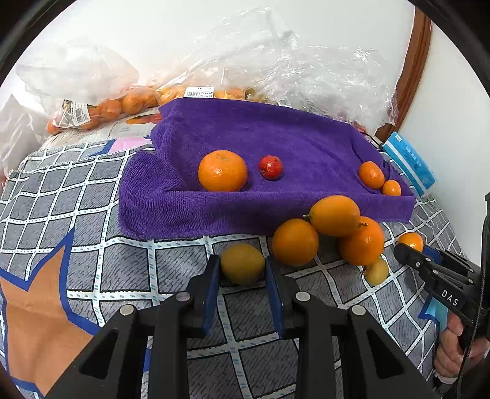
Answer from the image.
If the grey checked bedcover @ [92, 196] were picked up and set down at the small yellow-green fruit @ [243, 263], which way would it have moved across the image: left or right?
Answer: right
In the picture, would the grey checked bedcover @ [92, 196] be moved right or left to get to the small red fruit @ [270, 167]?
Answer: right
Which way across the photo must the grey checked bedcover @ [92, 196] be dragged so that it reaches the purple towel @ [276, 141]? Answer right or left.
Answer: right
